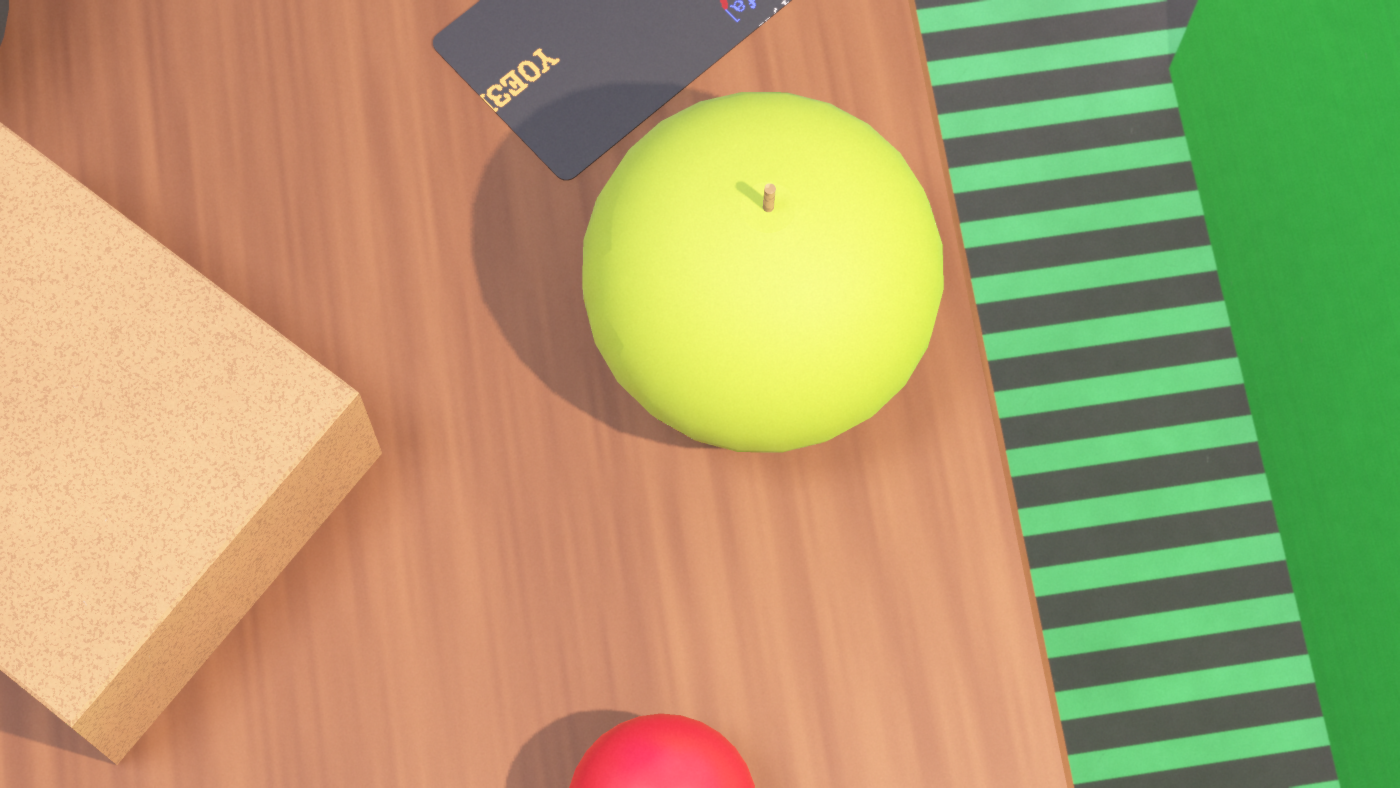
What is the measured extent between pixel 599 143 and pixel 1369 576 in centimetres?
71.7

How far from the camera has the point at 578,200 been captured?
0.619m

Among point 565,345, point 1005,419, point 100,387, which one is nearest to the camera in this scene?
point 100,387

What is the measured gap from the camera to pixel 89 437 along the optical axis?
1.799ft

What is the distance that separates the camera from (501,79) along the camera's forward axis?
2.064 feet

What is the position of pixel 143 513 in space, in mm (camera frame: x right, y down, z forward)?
(-123, 27, 543)

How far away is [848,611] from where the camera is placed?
0.586m

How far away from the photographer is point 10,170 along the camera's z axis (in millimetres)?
569

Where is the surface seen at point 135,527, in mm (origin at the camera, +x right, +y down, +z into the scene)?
(-125, 30, 542)

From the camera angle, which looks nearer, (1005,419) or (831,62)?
(831,62)

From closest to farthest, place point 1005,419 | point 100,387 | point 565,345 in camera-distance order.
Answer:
1. point 100,387
2. point 565,345
3. point 1005,419

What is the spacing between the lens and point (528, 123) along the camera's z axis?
2.051 ft

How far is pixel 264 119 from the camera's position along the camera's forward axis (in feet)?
2.053

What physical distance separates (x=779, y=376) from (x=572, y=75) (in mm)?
131

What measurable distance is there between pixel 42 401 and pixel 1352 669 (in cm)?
88.3

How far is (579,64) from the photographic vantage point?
631 millimetres

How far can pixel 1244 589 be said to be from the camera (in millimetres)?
1359

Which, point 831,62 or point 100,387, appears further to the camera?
point 831,62

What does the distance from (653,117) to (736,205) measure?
98 millimetres

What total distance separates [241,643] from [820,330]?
161mm

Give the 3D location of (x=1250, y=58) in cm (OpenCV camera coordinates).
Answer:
(29.2, -17.8, 129.9)

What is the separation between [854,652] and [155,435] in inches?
6.72
